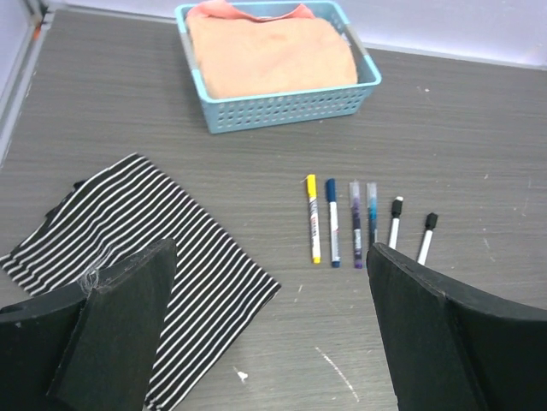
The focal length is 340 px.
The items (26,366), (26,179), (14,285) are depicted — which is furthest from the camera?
(26,179)

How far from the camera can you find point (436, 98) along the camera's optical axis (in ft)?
2.198

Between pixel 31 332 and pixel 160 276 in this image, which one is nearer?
pixel 31 332

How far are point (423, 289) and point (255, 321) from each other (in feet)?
1.148

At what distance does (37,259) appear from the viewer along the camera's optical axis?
39.4 cm

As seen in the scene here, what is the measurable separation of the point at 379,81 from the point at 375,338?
38.7 cm

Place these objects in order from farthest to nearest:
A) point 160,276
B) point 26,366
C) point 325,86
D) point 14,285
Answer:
point 325,86 > point 14,285 > point 160,276 > point 26,366

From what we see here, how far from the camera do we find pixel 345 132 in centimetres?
58.4

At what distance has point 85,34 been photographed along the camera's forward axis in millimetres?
576

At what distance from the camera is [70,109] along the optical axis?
50.4 centimetres

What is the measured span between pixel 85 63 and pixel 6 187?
0.243 m

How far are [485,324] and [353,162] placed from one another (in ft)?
1.668

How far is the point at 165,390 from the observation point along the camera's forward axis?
0.357 metres

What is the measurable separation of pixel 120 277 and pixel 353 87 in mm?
502

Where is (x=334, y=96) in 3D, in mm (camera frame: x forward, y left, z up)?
(532, -97, 176)

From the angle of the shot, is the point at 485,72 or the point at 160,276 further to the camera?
the point at 485,72

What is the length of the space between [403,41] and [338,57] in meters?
0.279

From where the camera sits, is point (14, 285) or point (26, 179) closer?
point (14, 285)

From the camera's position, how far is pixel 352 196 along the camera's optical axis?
524mm

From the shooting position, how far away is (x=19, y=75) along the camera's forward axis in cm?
51.6

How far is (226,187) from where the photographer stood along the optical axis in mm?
493

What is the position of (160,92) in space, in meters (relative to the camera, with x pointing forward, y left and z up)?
(0.549, 0.187, 0.189)

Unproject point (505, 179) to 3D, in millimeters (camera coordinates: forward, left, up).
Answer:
(606, -424, 51)
